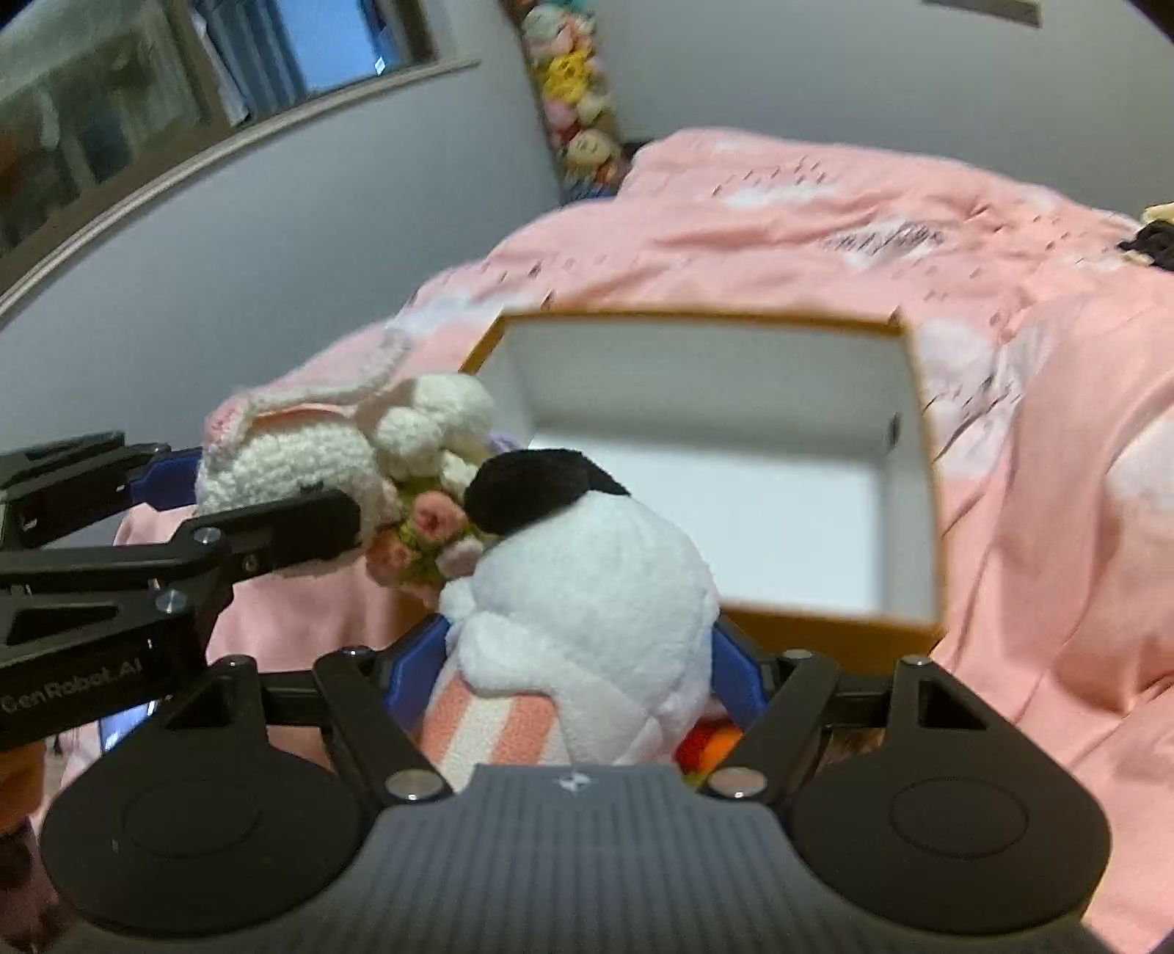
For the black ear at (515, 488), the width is 0.016 m.
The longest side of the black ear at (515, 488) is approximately 0.033 m.
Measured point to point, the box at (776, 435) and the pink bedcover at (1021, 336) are 0.263 m apart.
